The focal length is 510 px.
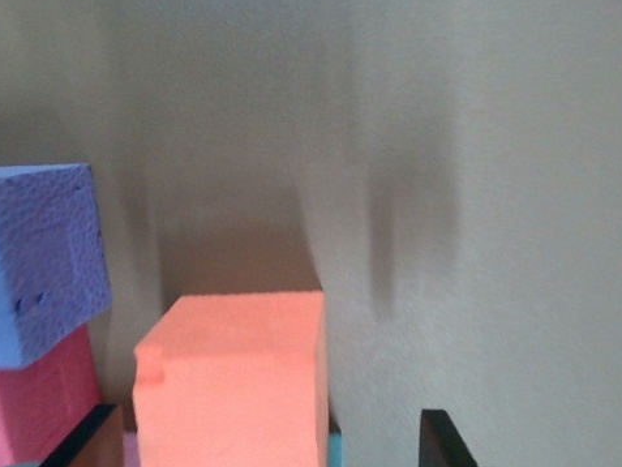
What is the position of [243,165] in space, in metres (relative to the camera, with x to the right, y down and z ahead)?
(-0.026, -0.026, 0.194)

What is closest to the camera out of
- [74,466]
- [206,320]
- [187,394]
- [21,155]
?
[74,466]

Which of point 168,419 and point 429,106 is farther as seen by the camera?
point 429,106

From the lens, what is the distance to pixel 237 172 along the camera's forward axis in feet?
0.638

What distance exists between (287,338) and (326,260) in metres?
0.051

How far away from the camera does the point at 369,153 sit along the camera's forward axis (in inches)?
7.49

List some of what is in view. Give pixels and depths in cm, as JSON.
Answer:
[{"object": "orange block", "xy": [234, 429], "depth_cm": 14.7}]

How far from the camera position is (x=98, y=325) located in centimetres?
21.2

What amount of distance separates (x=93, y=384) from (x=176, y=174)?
0.323 ft

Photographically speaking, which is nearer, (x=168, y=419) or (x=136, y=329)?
(x=168, y=419)

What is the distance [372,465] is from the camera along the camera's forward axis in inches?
8.61

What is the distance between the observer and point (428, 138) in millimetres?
188

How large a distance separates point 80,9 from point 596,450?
270 millimetres

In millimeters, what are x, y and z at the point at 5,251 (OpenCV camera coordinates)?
(-90, 5, 147)

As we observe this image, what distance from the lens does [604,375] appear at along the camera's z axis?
20.3 centimetres

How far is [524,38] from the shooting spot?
179 millimetres

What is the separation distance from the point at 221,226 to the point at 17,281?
0.243 ft

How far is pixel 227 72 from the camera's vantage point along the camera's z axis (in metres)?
0.187
